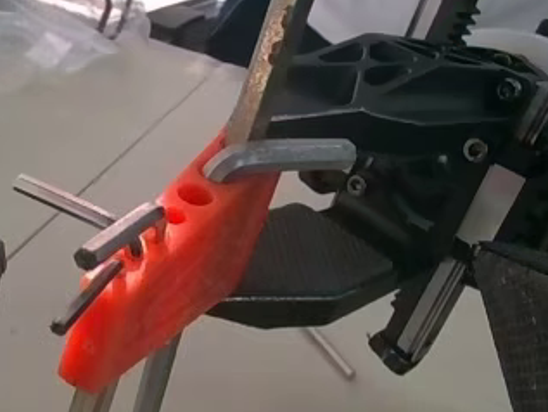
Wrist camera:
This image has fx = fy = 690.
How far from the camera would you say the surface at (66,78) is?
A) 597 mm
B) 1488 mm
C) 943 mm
A
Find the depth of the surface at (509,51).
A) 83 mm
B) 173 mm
B
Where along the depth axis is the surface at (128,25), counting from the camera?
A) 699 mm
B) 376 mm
A
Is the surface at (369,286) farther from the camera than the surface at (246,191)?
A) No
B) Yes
B
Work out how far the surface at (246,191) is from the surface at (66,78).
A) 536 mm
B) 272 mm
A
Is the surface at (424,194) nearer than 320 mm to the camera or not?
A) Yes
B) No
A
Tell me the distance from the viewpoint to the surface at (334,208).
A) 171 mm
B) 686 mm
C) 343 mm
A
